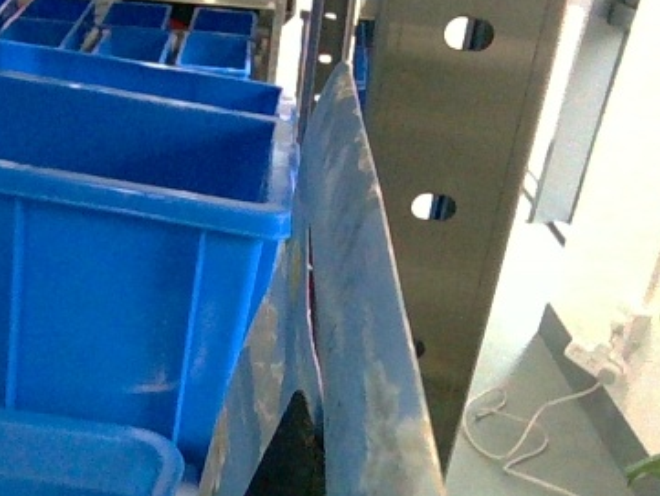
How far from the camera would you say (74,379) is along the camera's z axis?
0.412 meters

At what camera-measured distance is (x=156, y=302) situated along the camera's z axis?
0.398m

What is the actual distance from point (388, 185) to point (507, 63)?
4.6 cm

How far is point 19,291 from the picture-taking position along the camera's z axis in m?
0.389

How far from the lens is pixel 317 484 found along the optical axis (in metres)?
0.078

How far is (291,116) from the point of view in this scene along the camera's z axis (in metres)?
0.789

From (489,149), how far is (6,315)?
29.7cm

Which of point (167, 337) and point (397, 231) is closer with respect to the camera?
point (397, 231)

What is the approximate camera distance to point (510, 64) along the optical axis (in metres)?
0.202

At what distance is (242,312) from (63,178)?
12.1 cm

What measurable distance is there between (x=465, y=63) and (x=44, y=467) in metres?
0.329

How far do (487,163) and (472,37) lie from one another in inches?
1.38

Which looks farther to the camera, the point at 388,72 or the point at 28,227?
the point at 28,227

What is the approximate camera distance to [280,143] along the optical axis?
576 millimetres

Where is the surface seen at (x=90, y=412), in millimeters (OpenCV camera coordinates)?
(-141, 98, 422)

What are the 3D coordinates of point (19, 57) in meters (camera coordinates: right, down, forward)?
(-0.409, -0.252, 0.929)

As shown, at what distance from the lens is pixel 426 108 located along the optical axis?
0.205 m

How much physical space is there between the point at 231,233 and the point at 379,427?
32.0 cm

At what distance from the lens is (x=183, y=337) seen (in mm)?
406

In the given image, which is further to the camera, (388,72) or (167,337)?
(167,337)

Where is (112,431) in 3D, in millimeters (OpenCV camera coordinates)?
(-123, 104, 404)
